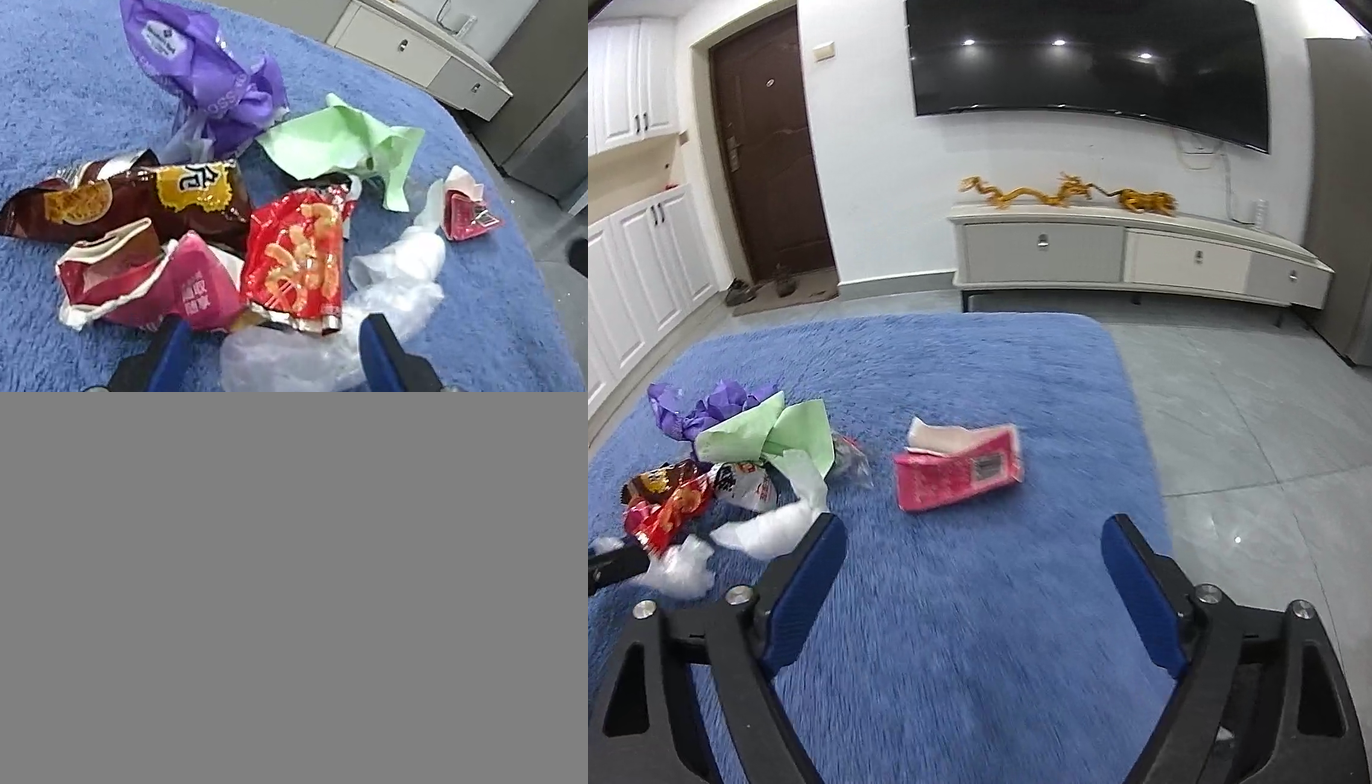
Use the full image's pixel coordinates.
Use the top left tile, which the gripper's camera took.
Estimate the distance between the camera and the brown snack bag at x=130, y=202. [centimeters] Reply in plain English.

The brown snack bag at x=130, y=202 is at a depth of 13.1 cm.

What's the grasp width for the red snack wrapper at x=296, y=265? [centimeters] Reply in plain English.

From the image, the width of the red snack wrapper at x=296, y=265 is estimated at 3.4 cm.

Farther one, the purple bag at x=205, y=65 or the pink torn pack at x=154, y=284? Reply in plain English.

Of the purple bag at x=205, y=65 and the pink torn pack at x=154, y=284, the one farther from the camera is the purple bag.

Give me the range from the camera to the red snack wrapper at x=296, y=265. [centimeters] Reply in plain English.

The distance between the lens and the red snack wrapper at x=296, y=265 is 13.1 cm.

